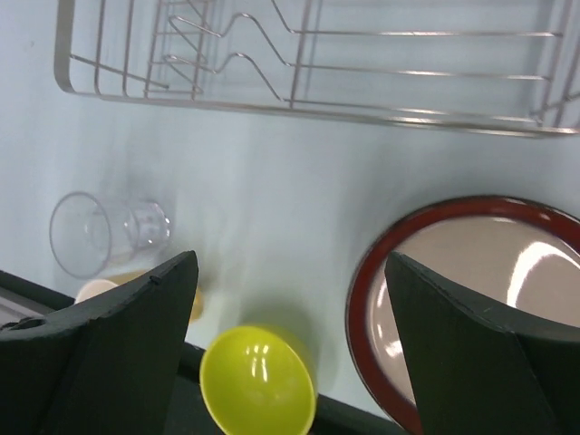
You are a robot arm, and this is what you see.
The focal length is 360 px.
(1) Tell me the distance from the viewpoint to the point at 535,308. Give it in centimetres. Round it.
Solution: Estimated at 26 centimetres.
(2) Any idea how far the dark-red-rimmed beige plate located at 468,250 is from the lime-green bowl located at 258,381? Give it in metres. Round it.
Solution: Straight line: 0.23 metres.
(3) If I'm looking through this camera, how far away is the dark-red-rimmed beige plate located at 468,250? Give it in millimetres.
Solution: Maybe 277 millimetres.
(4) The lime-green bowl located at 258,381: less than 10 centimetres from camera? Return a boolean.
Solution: false
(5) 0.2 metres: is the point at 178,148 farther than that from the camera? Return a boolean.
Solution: true
